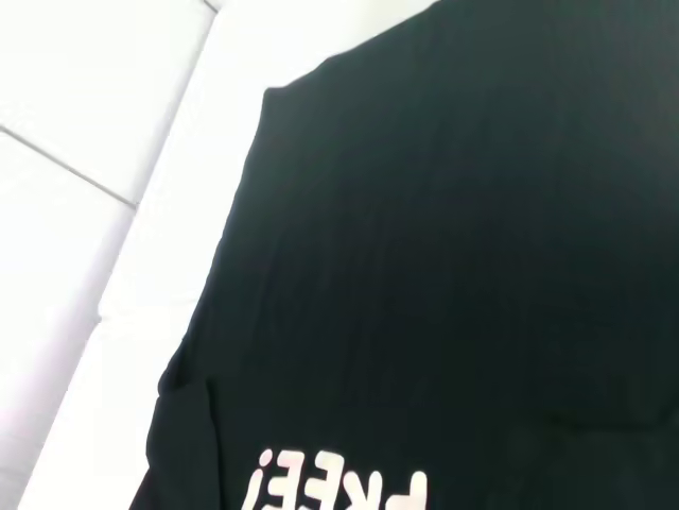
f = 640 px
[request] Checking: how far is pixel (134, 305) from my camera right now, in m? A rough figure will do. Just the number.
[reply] 0.80
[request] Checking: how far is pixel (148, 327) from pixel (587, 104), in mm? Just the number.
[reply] 528
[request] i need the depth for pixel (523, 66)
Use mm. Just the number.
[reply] 520
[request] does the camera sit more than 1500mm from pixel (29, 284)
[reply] Nope
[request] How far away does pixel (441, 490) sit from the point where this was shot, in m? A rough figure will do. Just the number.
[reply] 0.39
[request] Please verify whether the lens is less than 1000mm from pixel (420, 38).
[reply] Yep
